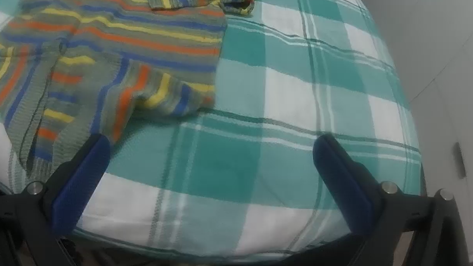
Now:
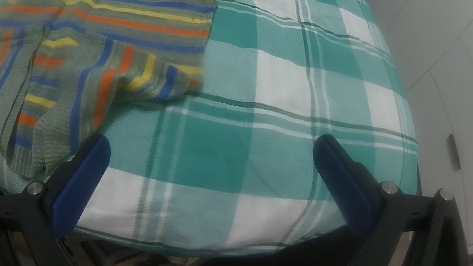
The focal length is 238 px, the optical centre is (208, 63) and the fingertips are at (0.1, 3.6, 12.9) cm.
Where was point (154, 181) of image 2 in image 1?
[169, 191]
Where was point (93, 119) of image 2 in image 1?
[112, 134]
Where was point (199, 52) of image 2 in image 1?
[210, 71]
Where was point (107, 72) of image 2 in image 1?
[125, 90]
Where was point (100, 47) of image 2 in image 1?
[117, 66]
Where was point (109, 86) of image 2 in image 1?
[127, 103]
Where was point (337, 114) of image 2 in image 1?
[341, 128]
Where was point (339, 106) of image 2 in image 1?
[344, 120]
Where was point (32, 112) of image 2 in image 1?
[52, 126]
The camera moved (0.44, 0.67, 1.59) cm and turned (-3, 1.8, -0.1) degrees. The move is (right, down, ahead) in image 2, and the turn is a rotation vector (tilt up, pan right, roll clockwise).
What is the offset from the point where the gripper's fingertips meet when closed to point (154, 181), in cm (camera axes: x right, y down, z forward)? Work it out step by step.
Same point in image 1: (169, 191)
Lens distortion: too large to triangulate
Depth ≈ 19.6 cm
Right of the camera ≈ -5.0 cm
Down from the camera ≈ 10.8 cm
From the fingertips = (right, down, depth) − fingertips = (-5.0, 10.8, 19.6) − (0.1, 3.6, 12.9) = (-5.1, 7.2, 6.7) cm
Between the fingers? no
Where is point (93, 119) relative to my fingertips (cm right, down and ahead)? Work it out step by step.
Same point in image 1: (112, 134)
Lens distortion: too large to triangulate
Depth ≈ 19.2 cm
Right of the camera ≈ -10.3 cm
Down from the camera ≈ 5.0 cm
From the fingertips = (right, down, depth) − fingertips = (-10.3, 5.0, 19.2) − (0.1, 3.6, 12.9) = (-10.4, 1.4, 6.3) cm
Between the fingers? no
